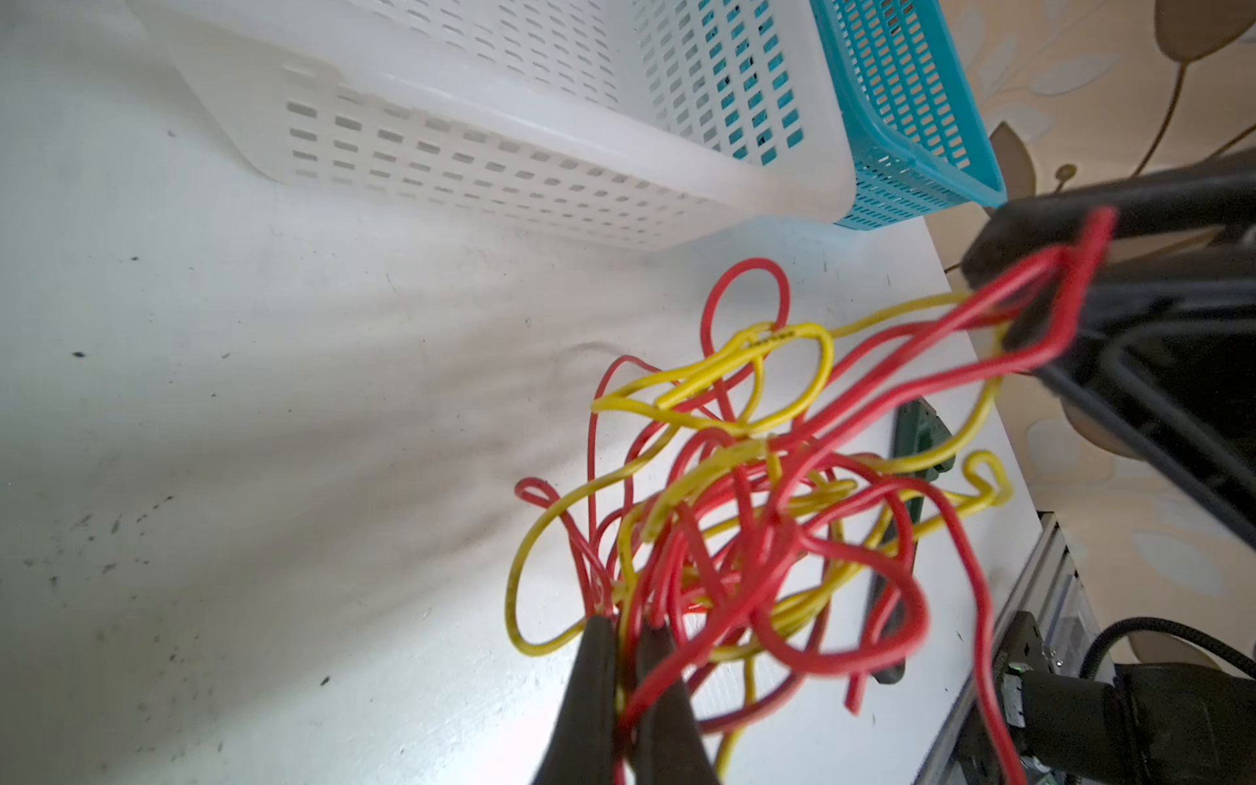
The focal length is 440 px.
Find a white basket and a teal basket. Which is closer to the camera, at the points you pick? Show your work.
White basket: pixel (634, 123), depth ≈ 12.5 cm
Teal basket: pixel (926, 167), depth ≈ 27.0 cm
Compare the depths: 12.5 < 27.0
Closer to the camera: white basket
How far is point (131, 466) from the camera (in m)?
0.13
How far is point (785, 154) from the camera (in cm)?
21.4
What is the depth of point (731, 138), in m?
0.24
